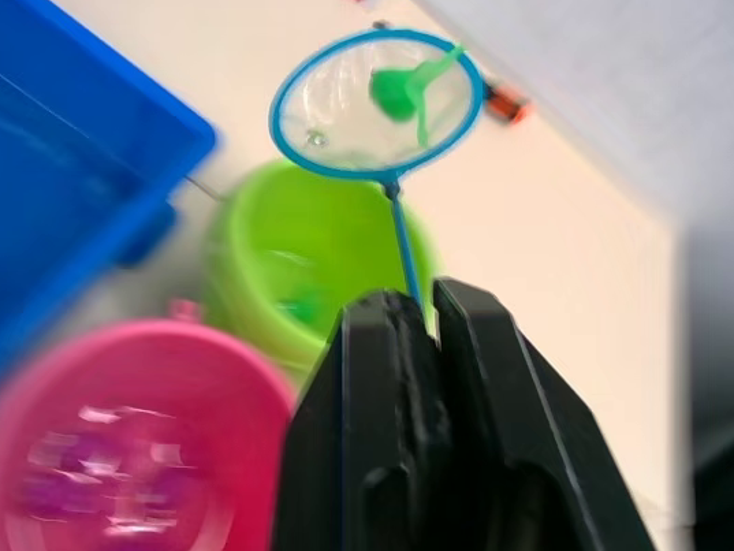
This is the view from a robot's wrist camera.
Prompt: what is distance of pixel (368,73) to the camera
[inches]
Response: approximately 7.6 inches

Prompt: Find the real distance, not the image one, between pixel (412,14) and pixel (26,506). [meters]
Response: approximately 0.564 meters

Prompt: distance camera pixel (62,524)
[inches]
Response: approximately 7.9 inches

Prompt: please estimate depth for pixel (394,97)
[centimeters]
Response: approximately 18.8 centimeters

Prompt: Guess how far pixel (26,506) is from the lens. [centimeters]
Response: approximately 19.4 centimeters

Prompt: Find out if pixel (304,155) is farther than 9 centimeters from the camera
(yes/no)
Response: yes

